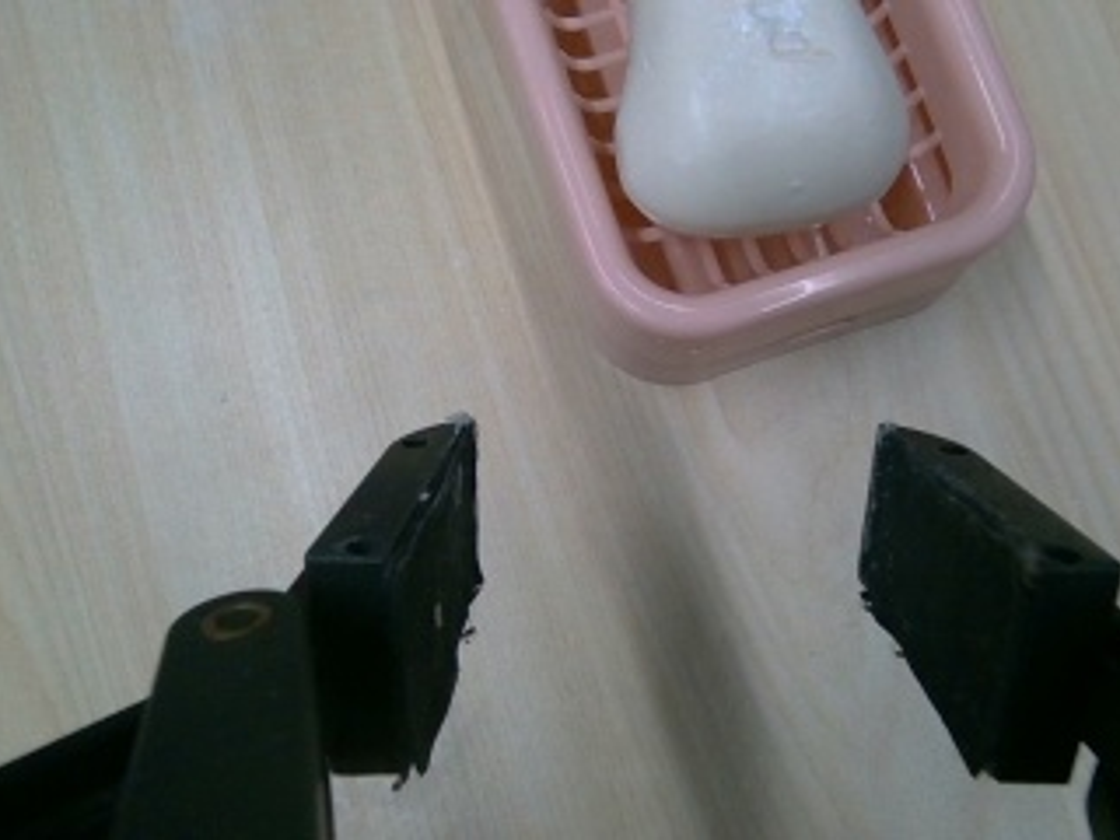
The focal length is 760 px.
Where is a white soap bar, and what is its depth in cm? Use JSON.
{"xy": [761, 134], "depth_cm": 12.3}
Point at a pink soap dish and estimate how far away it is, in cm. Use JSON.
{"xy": [708, 306], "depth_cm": 13.2}
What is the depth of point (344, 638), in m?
0.068
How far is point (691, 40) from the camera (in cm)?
12.4
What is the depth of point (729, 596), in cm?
15.6
